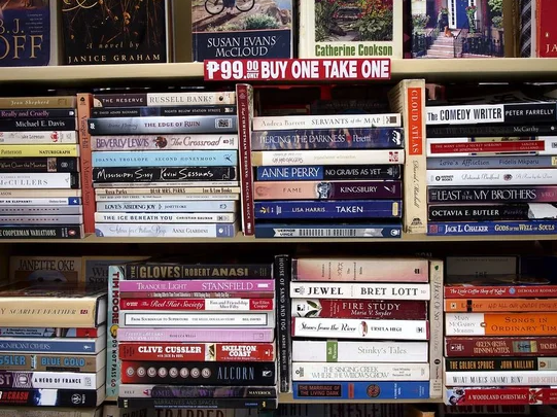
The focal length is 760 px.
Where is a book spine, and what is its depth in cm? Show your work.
Pixel: (198, 336)
Opposite edges: (117, 336), (274, 336)
Size in pixels = 274 − 117 = 157 px
Physical size ≈ 21.4 cm
Distance from the camera = focal length × physical size ÷ size in pixels = 760 × 21.4 ÷ 157 = 103.6 cm
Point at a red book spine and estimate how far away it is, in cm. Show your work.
Pixel: (195, 351)
Opposite edges: (118, 351), (275, 353)
Size in pixels = √((275 − 118)² + (353 − 351)²) = 157 px
Physical size ≈ 21.4 cm
Distance from the camera = focal length × physical size ÷ size in pixels = 760 × 21.4 ÷ 157 = 103.6 cm
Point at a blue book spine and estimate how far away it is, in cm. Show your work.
Pixel: (328, 139)
Opposite edges: (251, 140), (403, 138)
Size in pixels = √((403 − 251)² + (140 − 138)²) = 152 px
Physical size ≈ 20.5 cm
Distance from the camera = focal length × physical size ÷ size in pixels = 760 × 20.5 ÷ 152 = 102.5 cm
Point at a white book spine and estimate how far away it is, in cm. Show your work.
Pixel: (326, 122)
Opposite edges: (253, 124), (401, 119)
Size in pixels = √((401 − 253)² + (124 − 119)²) = 148 px
Physical size ≈ 20.0 cm
Distance from the camera = focal length × physical size ÷ size in pixels = 760 × 20.0 ÷ 148 = 102.7 cm
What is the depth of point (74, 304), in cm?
103.6
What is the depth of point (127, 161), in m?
1.041
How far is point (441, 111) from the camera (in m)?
1.021
